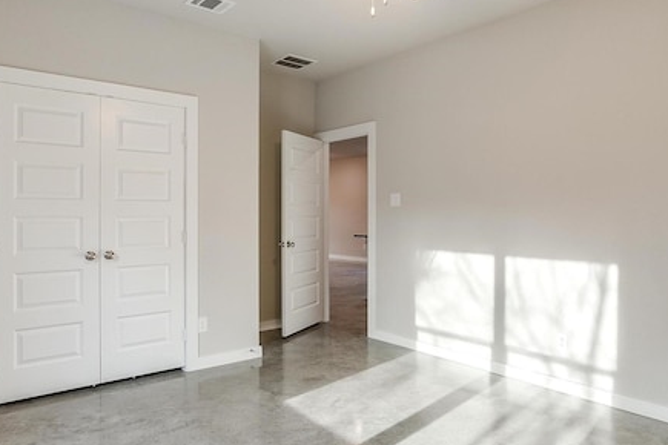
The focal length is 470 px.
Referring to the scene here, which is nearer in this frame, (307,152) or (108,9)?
(108,9)

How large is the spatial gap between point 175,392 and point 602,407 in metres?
2.95

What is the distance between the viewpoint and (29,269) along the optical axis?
3.23 meters

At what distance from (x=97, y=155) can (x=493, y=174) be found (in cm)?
305

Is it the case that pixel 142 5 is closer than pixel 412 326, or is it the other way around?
pixel 142 5

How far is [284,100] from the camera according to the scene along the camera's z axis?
536cm

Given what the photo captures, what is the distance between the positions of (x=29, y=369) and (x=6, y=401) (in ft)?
0.74

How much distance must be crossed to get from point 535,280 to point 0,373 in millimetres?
3760

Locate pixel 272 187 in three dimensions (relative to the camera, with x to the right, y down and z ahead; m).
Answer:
(-0.68, -0.39, 5.26)

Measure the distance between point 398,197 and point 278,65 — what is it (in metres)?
1.91

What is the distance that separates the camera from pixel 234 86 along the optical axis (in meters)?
4.15

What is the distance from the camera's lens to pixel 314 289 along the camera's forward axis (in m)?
5.39

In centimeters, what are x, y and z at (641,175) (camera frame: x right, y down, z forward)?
(198, -30, 296)

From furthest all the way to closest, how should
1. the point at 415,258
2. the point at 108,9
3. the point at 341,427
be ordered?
1. the point at 415,258
2. the point at 108,9
3. the point at 341,427

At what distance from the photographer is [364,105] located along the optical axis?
4.96 m

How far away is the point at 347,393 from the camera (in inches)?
132

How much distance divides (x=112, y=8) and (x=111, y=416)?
289cm

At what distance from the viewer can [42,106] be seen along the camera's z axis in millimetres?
3259

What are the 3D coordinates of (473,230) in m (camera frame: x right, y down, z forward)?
(1.19, 0.07, 3.95)

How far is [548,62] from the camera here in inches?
135

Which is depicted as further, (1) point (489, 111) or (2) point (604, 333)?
(1) point (489, 111)

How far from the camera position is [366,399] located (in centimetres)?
325

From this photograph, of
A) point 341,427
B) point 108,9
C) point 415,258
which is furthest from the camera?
point 415,258
